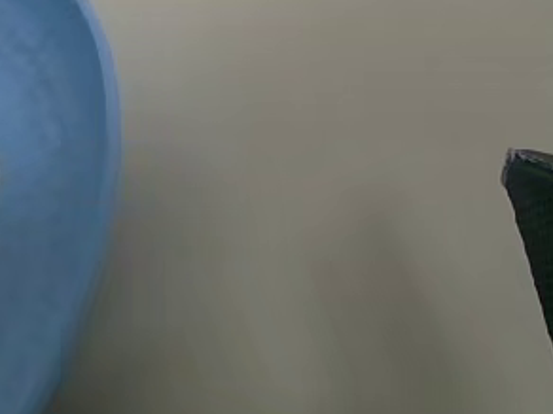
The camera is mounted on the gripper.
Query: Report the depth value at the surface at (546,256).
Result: 3.9 inches.
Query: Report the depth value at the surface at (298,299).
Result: 5.4 inches.
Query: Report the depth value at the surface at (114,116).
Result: 5.2 inches.
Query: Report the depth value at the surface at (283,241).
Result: 5.7 inches.
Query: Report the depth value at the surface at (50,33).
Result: 6.5 inches.
